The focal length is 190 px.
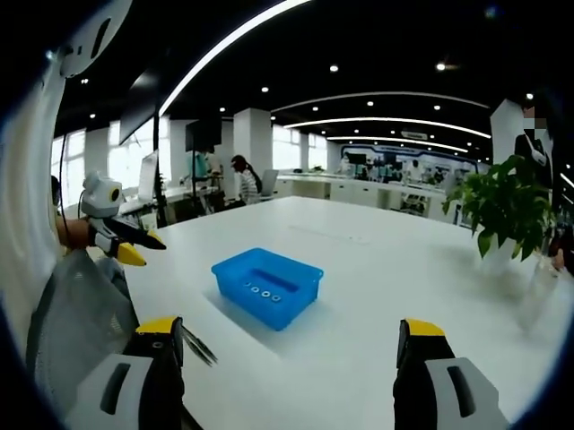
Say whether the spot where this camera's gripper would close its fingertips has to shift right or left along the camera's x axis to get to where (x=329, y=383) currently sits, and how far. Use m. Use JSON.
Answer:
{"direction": "right", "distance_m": 0.043}

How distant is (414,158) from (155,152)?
19.692 feet

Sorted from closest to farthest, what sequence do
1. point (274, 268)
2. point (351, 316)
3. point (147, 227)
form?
point (351, 316) < point (274, 268) < point (147, 227)

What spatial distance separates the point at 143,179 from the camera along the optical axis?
0.772 metres

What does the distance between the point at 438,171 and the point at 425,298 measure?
558.4cm

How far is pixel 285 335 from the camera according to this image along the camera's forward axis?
0.791 ft

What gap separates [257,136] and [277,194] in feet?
5.197

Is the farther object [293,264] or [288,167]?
[288,167]

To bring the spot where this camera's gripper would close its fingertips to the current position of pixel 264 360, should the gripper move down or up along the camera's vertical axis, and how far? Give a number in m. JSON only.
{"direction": "down", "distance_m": 0.105}

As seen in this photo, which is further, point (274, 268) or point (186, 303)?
point (274, 268)

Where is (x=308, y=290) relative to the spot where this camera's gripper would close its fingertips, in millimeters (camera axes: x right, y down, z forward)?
(24, 30, 148)

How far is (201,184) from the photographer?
2.287 meters

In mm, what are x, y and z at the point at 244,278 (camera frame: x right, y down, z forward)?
(-92, 100, 373)

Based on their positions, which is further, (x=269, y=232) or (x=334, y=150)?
(x=334, y=150)

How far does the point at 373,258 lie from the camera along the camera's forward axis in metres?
0.460

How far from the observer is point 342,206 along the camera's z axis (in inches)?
41.89

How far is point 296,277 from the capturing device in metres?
0.341

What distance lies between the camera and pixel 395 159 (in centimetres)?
463.9

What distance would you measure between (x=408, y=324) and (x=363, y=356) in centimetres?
16.0

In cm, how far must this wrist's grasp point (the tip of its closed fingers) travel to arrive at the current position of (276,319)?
12.9

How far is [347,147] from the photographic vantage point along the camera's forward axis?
5553mm

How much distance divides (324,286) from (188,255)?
0.366m

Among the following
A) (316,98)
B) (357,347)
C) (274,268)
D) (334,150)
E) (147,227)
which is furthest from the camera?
(334,150)

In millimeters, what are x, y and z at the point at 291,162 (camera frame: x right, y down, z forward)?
(87, -2138, 5760)

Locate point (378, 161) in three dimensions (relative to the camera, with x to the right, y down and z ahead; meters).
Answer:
(2.700, -2.070, 5.037)

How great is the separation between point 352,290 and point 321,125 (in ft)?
19.424

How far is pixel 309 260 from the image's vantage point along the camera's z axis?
18.13 inches
